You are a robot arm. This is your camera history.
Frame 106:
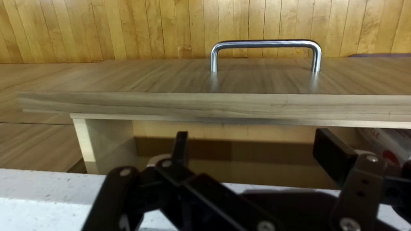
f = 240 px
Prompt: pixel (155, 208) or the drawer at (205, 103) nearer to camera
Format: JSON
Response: {"value": "pixel (155, 208)"}

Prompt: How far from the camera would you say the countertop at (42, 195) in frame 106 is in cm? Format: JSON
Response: {"value_cm": 18.6}

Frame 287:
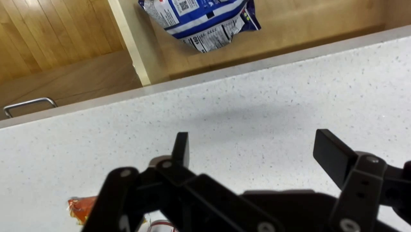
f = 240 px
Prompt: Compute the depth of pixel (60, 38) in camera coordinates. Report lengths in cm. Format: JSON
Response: {"value_cm": 110.3}

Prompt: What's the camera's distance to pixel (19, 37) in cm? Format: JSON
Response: {"value_cm": 112.6}

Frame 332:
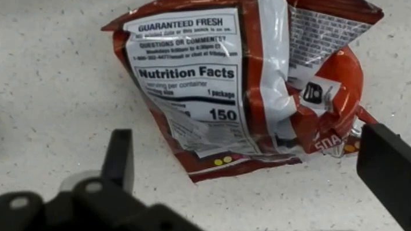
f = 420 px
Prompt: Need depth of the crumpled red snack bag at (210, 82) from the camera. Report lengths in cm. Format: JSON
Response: {"value_cm": 19.0}

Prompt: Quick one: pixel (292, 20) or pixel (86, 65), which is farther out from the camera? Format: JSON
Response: {"value": "pixel (86, 65)"}

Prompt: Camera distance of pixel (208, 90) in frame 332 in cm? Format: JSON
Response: {"value_cm": 19.2}

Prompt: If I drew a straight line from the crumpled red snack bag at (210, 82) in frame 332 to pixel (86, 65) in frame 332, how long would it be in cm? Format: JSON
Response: {"value_cm": 9.2}

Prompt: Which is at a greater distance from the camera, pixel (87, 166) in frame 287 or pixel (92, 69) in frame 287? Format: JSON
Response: {"value": "pixel (92, 69) in frame 287"}

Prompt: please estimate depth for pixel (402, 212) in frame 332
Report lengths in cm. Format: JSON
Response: {"value_cm": 14.0}

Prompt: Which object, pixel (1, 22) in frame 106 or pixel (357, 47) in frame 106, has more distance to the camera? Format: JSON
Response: {"value": "pixel (1, 22) in frame 106"}

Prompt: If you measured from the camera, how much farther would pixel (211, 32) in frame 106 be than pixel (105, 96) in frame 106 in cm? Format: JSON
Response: {"value_cm": 71.5}

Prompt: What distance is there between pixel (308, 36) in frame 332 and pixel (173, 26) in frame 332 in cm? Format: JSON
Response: {"value_cm": 6.0}

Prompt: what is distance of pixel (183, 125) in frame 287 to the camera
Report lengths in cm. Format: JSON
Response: {"value_cm": 27.4}

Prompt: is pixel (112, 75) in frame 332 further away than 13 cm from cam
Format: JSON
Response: {"value": true}

